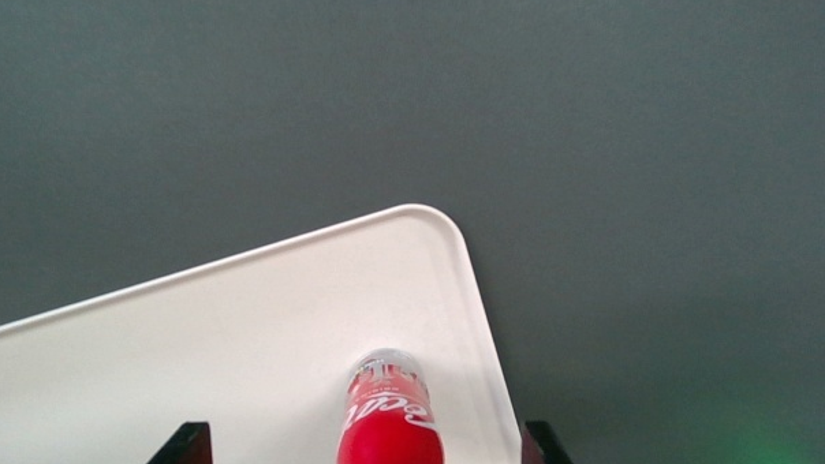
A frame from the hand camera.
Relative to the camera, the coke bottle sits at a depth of 206mm.
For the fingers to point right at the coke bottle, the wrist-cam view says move down.
